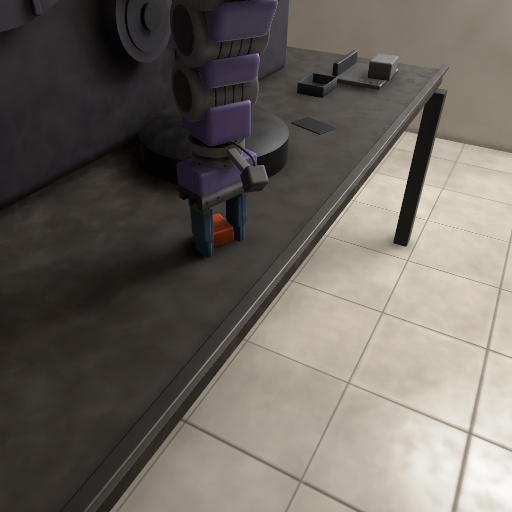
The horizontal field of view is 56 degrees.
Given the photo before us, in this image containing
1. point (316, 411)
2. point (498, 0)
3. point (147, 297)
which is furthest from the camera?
point (498, 0)

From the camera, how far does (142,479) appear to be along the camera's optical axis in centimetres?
103.2

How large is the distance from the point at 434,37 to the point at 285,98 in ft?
4.905

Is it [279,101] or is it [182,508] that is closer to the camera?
[182,508]

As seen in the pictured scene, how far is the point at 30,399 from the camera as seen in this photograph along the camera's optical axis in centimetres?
47.8

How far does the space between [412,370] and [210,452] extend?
22.49 inches

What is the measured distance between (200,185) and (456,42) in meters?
2.170

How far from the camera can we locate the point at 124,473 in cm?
41.4

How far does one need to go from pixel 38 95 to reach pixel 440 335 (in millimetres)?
1180

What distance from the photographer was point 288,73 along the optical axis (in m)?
1.375

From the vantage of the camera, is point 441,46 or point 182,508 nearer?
point 182,508

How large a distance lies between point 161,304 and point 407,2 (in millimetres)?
2264

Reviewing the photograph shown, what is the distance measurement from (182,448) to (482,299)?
3.345ft

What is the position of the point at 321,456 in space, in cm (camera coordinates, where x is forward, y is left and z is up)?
(108.2, -14.6, -44.8)

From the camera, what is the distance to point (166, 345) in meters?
0.538

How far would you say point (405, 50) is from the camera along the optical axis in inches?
94.32

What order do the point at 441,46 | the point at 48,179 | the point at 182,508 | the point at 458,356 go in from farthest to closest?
the point at 441,46, the point at 458,356, the point at 182,508, the point at 48,179

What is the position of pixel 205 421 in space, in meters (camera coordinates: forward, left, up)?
(1.149, 0.120, -0.393)

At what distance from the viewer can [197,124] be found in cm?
56.4

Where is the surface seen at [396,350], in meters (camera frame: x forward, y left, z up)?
(1.340, -0.389, -0.262)

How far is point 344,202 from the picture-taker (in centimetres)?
84.8

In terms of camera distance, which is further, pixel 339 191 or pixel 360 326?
pixel 360 326

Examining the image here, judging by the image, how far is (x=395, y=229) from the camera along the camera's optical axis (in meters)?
1.832
